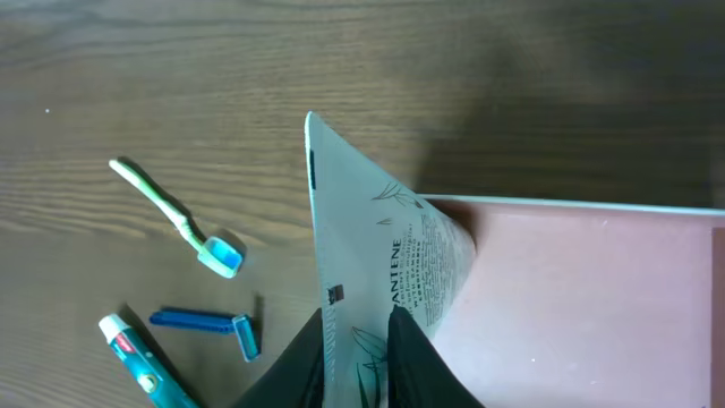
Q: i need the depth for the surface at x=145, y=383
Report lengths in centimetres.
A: about 32.0cm
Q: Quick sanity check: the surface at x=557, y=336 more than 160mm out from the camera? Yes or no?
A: yes
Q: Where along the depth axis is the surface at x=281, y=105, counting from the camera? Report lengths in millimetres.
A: about 324mm
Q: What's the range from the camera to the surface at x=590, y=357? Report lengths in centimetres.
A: about 23.2cm
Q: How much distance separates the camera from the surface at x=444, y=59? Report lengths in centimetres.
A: about 28.2cm
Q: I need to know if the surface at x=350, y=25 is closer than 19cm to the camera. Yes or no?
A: no
